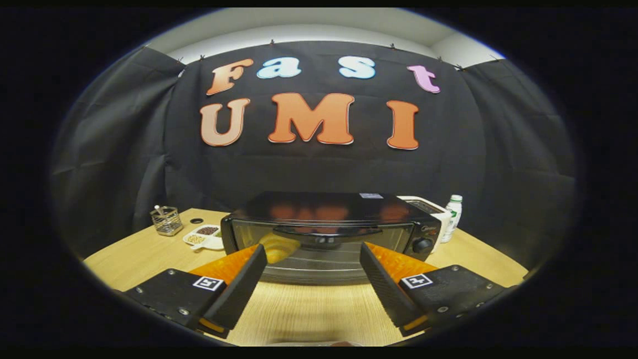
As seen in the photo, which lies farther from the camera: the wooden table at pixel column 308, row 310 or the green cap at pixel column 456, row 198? The green cap sits farther back.
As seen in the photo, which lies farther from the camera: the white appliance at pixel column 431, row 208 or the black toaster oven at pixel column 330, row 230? The white appliance sits farther back.
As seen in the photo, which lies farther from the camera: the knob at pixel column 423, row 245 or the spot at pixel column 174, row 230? The spot at pixel column 174, row 230 sits farther back.
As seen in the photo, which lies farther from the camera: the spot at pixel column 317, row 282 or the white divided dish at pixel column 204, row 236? The white divided dish at pixel column 204, row 236 sits farther back.
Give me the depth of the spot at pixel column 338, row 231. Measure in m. It's about 0.239 m away.
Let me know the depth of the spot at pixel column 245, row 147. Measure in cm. Approximately 75.6 cm.
